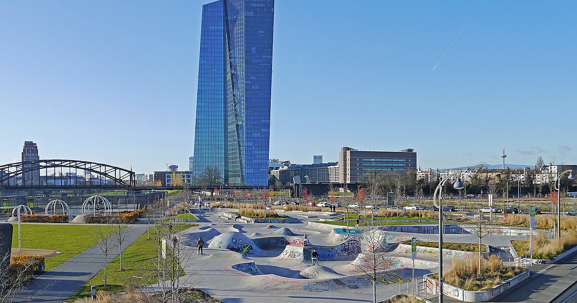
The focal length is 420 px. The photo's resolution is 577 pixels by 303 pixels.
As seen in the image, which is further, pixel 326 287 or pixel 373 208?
pixel 373 208

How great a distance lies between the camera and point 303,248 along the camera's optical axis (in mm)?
30297

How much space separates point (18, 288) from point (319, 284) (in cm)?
1291

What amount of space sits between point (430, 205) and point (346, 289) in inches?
2281

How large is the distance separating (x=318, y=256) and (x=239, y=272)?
786 centimetres

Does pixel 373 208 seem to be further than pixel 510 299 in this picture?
Yes

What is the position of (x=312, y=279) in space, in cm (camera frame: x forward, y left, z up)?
(2295, -132, -706)

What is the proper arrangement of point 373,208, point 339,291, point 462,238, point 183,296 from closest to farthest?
point 183,296 < point 339,291 < point 462,238 < point 373,208

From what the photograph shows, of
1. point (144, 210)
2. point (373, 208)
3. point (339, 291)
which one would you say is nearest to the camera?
point (339, 291)

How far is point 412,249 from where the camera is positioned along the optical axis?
65.2ft

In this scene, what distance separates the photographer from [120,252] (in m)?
24.8

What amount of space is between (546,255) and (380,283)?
12.6m

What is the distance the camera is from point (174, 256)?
15891mm

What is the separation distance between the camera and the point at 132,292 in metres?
16.7

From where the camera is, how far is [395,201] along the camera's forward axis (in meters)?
72.4

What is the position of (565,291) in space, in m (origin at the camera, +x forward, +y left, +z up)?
(19.80, -13.21, -6.66)

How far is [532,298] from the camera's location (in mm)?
18547

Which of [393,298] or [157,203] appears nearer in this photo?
[393,298]

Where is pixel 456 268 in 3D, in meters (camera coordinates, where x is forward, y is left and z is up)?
(20.97, -8.48, -5.89)

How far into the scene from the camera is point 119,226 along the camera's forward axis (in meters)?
27.2

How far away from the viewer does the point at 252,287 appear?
2081cm

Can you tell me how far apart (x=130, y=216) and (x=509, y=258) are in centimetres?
4426

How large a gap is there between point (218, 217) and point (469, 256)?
143 feet
